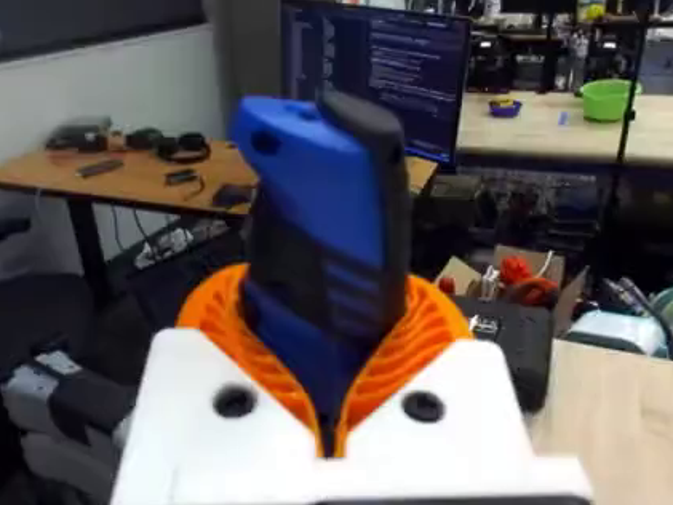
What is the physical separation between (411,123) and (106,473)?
47.04 inches

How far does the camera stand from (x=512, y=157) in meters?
2.065

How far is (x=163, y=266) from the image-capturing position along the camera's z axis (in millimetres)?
1130

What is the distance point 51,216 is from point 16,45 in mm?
728

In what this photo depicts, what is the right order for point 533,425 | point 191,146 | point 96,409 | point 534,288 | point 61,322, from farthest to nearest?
1. point 191,146
2. point 61,322
3. point 534,288
4. point 533,425
5. point 96,409

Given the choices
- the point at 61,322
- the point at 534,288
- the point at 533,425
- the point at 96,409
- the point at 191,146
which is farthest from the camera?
the point at 191,146

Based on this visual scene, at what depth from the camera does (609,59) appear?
261.3cm

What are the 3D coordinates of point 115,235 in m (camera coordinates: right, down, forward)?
(-1.123, -0.086, 2.924)

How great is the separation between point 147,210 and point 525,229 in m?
1.722

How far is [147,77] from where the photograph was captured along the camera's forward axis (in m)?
2.976

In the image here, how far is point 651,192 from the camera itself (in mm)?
2316

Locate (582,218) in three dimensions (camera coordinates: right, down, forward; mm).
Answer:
(1061, -150, 2578)

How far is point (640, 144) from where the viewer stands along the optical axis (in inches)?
79.53

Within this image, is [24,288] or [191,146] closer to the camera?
[24,288]

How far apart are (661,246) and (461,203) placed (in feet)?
2.874

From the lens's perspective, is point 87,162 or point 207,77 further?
point 207,77

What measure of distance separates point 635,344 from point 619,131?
60.16 inches

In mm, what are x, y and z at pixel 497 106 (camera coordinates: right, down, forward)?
(664, -605, 2433)

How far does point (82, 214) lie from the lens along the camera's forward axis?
2.350 meters

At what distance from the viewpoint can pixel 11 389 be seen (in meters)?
0.518

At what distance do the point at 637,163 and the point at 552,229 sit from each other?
0.698 metres

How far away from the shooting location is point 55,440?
20.82 inches

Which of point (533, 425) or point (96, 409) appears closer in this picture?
point (96, 409)
